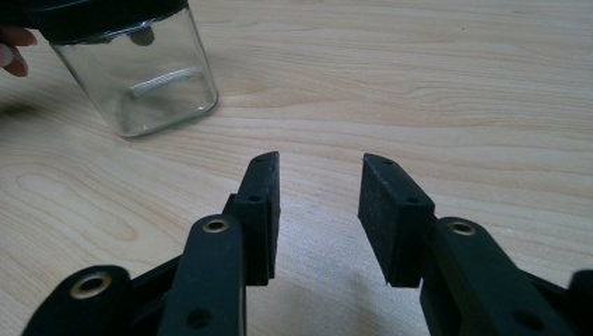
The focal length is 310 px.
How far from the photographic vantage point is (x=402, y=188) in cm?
7.9

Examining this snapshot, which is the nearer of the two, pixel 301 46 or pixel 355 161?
pixel 355 161

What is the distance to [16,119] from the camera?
0.231 meters

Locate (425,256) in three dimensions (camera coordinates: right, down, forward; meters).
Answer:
(0.032, 0.022, 0.074)

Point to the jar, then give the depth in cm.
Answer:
(150, 77), 18.2 cm

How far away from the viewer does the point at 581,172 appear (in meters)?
0.149

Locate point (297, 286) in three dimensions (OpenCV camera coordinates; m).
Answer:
(0.001, 0.050, 0.127)

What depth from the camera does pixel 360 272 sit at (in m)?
0.129

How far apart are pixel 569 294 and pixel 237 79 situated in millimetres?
223

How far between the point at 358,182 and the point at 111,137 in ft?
0.544

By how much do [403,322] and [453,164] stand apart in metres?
0.087

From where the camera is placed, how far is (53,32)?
15.3cm

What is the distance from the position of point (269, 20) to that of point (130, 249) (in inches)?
9.68

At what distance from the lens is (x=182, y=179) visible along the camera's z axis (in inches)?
6.79

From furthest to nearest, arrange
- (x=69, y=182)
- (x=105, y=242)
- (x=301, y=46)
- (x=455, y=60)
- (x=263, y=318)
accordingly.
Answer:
(x=301, y=46), (x=455, y=60), (x=69, y=182), (x=105, y=242), (x=263, y=318)

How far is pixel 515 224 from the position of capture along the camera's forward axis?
5.31 inches

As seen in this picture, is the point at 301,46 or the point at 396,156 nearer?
the point at 396,156

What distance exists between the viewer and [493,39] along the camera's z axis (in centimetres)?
23.4
